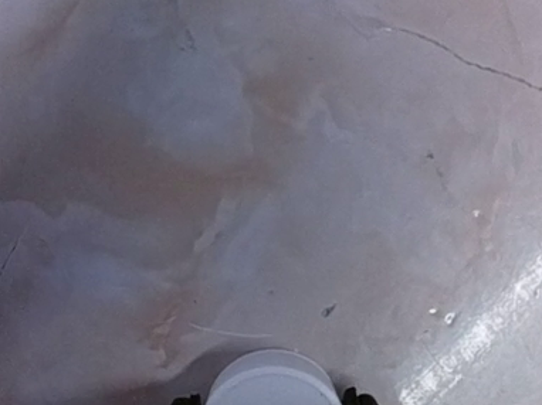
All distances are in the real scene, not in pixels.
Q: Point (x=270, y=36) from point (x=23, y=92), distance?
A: Close to 59 millimetres.
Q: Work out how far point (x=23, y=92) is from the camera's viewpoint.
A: 106 millimetres from the camera.
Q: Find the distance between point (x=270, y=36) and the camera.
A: That's 107 millimetres.
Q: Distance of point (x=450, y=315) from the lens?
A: That's 101 millimetres.
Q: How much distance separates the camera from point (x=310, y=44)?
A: About 106 millimetres from the camera.
